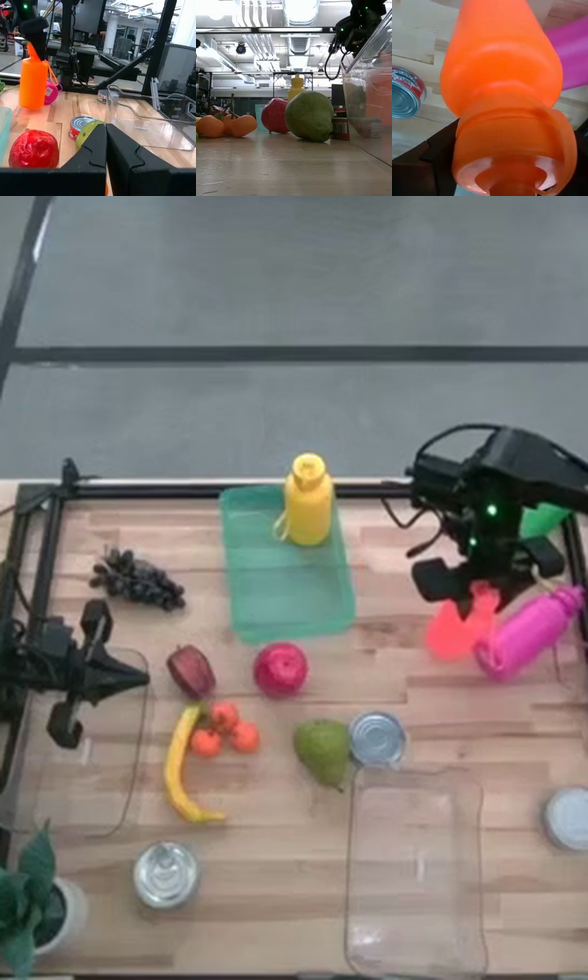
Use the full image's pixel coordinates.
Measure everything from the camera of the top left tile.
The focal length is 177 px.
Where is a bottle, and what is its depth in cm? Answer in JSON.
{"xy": [34, 76], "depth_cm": 47.8}
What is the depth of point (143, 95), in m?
0.811
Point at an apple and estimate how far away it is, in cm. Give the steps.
Position in the image: (35, 148)
Opposite edges: (11, 148), (58, 148)
Span in pixels = 58 - 11 = 47 px
Real span ≈ 7.4 cm
Distance from the camera = focal length · real span / span in pixels = 177 · 7.4 / 47 = 27.9 cm
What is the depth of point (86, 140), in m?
0.081
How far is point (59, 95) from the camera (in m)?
0.695
